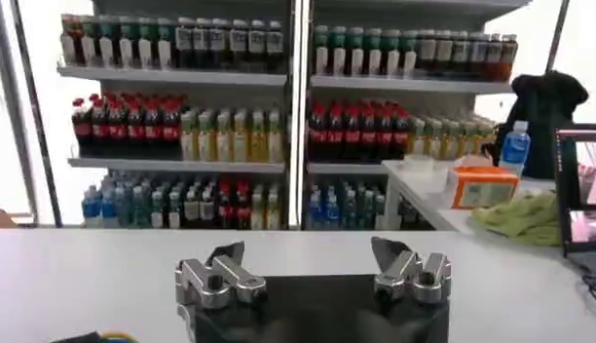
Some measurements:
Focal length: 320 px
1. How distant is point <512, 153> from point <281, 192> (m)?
0.914 meters
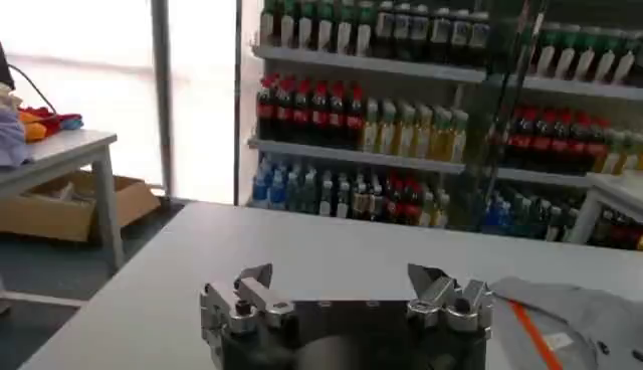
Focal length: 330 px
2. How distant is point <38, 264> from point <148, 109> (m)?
0.996 meters
